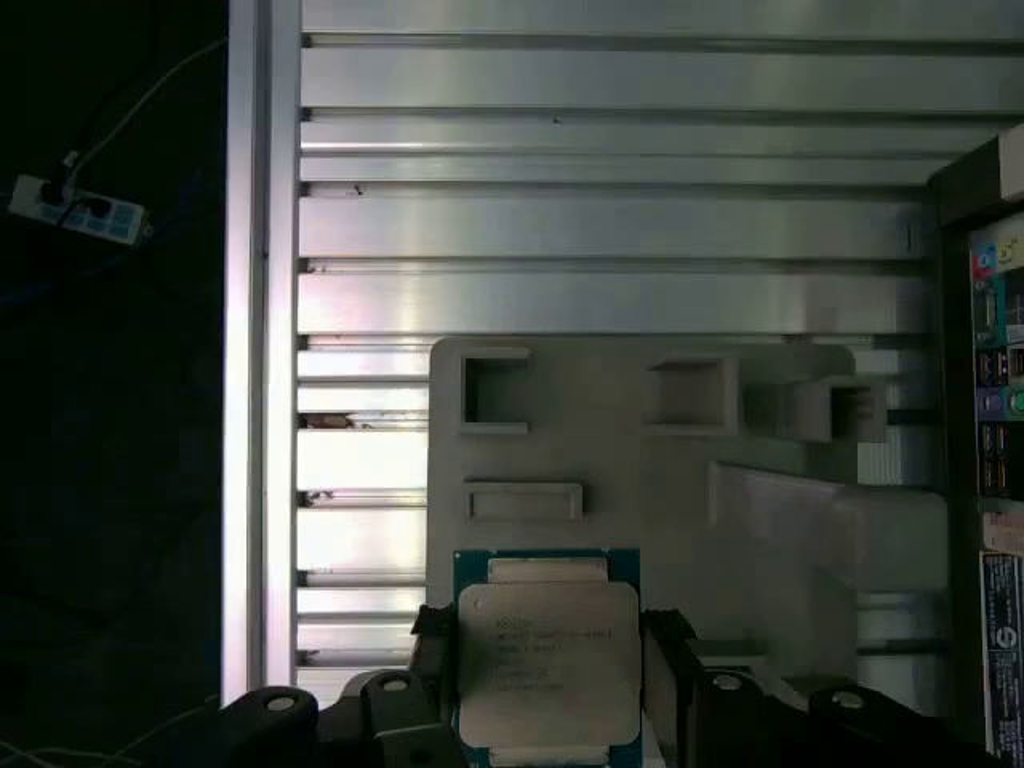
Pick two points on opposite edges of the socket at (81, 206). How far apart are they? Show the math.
Actual span ~ 7.4 cm
Edge pixels: (75, 231), (86, 191)
Span in the image = sqrt((86 - 75)**2 + (231 - 191)**2) = 41 px
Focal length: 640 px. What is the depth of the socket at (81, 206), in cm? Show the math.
Depth = focal length * actual span / span in the image = 640 * 7.4 / 41 = 115.5 cm
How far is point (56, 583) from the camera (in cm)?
110.0
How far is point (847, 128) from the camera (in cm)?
33.4
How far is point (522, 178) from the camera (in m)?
0.329
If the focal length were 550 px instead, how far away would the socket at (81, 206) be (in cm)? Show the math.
Depth = focal length * actual span / span in the image = 550 * 7.4 / 41 = 99.3 cm
